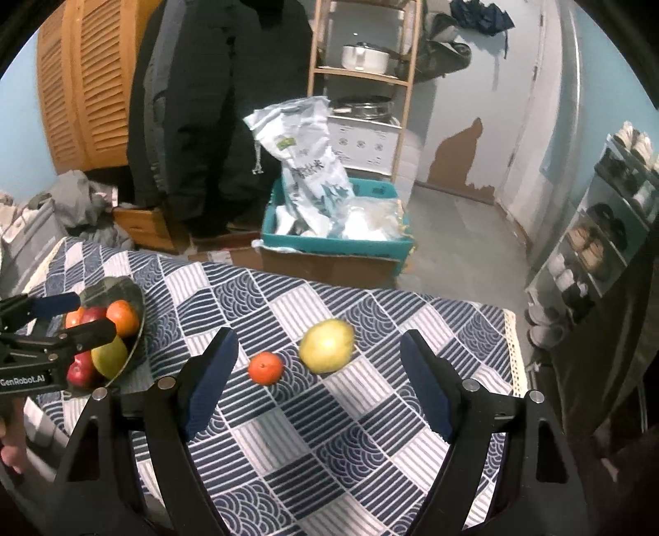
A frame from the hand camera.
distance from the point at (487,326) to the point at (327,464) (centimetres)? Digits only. 34.4
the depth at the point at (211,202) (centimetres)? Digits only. 69.5
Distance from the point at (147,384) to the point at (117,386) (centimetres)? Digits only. 6.4
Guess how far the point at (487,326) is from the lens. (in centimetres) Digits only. 37.2
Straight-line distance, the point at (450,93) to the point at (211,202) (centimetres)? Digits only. 141.4
